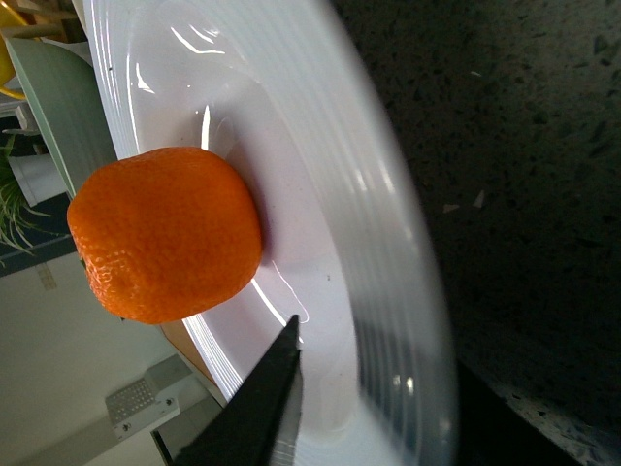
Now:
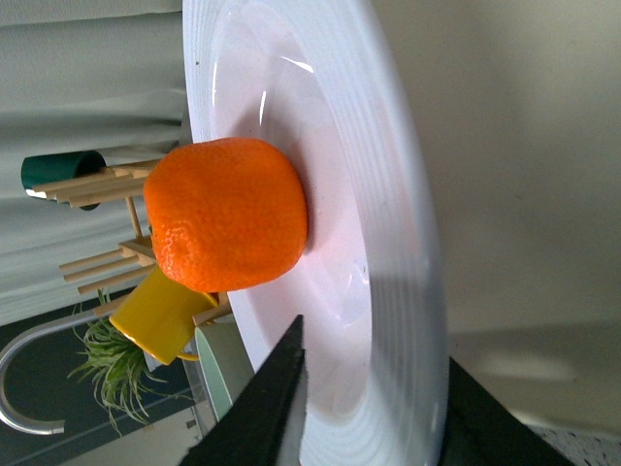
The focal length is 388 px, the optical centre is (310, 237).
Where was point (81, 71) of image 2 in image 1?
out of view
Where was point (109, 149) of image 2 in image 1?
out of view
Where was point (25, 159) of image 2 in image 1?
out of view
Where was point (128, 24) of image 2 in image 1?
out of view
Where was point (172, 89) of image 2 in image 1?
out of view
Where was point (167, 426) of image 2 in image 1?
on the gripper
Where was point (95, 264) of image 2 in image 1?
out of view
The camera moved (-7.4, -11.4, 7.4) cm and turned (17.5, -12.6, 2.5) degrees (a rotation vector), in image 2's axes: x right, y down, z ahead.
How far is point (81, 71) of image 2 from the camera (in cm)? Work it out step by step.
In image 1: out of view, so can't triangulate
Estimated depth ≈ 32.6 cm
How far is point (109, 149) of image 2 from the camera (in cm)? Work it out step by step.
In image 1: out of view, so can't triangulate
Estimated depth ≈ 49.4 cm
